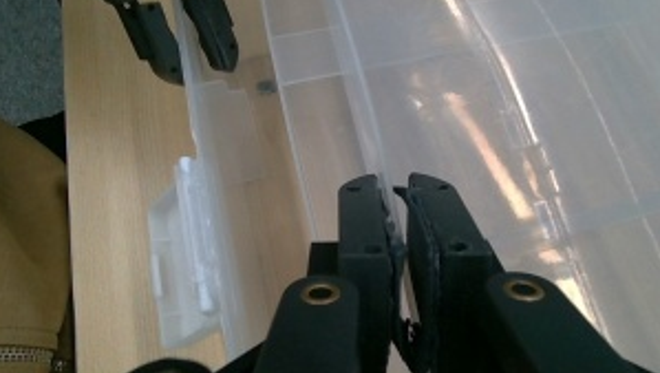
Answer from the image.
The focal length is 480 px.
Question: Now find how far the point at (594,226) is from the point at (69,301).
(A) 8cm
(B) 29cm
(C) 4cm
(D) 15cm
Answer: B

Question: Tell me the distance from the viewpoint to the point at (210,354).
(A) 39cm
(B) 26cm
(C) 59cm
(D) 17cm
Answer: B

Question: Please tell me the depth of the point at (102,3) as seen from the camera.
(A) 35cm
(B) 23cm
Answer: A

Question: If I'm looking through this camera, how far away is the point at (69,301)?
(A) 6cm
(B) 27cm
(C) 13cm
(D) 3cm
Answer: B

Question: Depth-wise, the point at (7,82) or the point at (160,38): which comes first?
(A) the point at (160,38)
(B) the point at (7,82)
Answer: A

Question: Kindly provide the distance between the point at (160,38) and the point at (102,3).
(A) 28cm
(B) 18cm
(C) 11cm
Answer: B

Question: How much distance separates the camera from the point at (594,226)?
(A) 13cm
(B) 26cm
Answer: B

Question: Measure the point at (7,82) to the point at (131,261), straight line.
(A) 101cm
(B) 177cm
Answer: A

